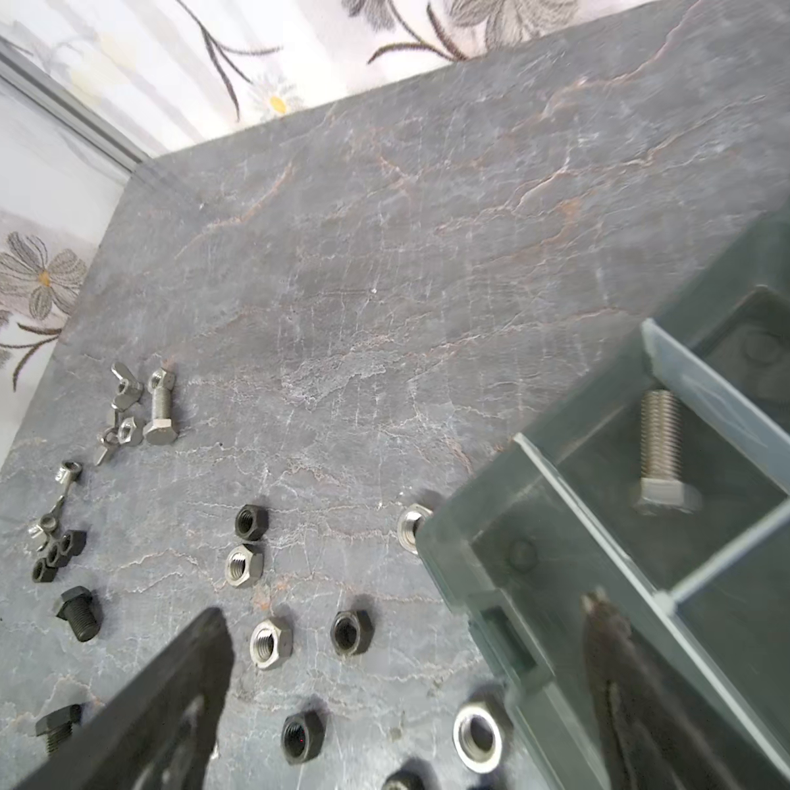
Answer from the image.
Operator: Suppose the frame gets spun around a half turn. Would the silver bolt near (662, 492) then be to the right or left of the black bolt near (74, 610)?
Robot: Left
Operator: Which thirds line would the silver bolt near (662, 492) have to cross the centre of the frame to reach: left or right?
Robot: Left
Operator: If someone wrongly assumed the silver bolt near (662, 492) and the black bolt near (74, 610) were equally far from the camera, would they underestimate or overestimate how big the silver bolt near (662, 492) is compared with the black bolt near (74, 610)?
Robot: Overestimate
